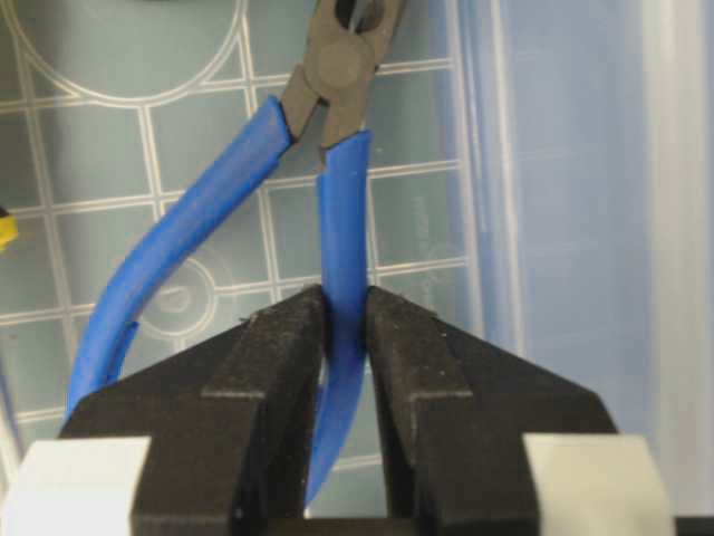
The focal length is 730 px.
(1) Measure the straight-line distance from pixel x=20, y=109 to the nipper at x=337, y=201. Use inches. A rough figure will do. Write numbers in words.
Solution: four inches
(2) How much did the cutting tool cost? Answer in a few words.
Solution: Can't tell from the photo.
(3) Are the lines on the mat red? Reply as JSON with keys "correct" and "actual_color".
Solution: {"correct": false, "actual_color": "white"}
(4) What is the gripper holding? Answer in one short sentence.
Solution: It is holding one of the blue handles of a pair of pliers or cutters.
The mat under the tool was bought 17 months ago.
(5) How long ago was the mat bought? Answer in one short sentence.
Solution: The mat was bought 17 months ago.
